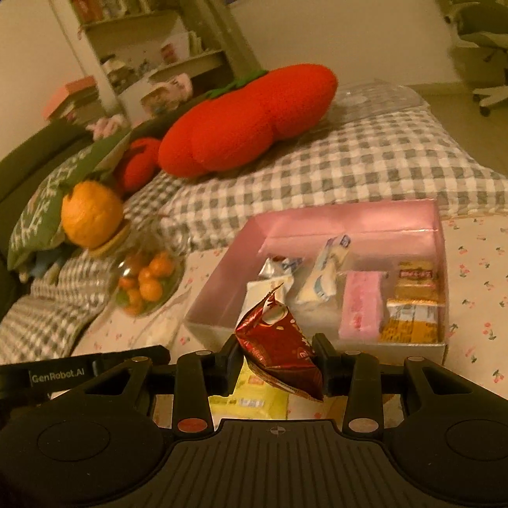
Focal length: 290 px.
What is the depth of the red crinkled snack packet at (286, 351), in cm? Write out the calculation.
Physical span: about 2.7 cm
Edges: (252, 371), (306, 340)
Span in pixels = sqrt((306 - 252)^2 + (371 - 340)^2) = 62 px
Distance = focal length * physical span / span in pixels = 290 * 2.7 / 62 = 12.6 cm
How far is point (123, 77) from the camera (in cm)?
118.2
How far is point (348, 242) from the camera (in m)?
0.329
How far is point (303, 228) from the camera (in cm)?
39.9
